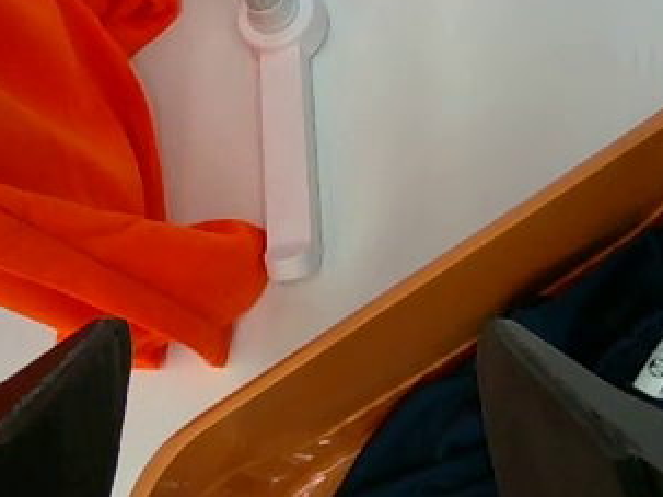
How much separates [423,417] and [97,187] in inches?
7.57

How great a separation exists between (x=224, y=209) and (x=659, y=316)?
29.4 centimetres

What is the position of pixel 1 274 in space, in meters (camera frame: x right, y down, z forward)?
(-0.131, 0.010, 0.336)

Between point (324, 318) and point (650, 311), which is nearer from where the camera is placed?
point (650, 311)

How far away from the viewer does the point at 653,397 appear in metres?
0.387

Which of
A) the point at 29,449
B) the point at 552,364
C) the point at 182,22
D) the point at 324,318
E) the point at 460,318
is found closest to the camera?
the point at 29,449

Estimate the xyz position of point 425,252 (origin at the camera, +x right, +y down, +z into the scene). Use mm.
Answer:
(57, 2, 522)

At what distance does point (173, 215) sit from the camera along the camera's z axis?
0.570 metres

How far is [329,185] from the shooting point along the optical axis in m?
0.550

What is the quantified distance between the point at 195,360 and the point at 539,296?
0.742ft

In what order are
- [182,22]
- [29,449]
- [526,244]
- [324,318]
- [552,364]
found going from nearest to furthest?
[29,449] < [552,364] < [526,244] < [324,318] < [182,22]

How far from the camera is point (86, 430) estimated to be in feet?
0.402

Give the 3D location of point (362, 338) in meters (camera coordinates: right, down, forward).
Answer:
(0.012, 0.037, 0.355)

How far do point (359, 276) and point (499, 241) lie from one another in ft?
0.612

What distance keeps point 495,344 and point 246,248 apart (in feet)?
1.189

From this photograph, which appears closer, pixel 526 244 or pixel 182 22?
pixel 526 244

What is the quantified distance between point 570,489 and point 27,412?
0.065 m

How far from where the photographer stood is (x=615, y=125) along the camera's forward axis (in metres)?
0.518

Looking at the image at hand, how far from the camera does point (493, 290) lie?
391 mm

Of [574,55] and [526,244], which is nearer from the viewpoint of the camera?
[526,244]

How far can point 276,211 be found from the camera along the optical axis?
53.1cm

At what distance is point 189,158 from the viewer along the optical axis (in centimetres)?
58.0

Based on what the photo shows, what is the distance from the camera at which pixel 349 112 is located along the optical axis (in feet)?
1.847
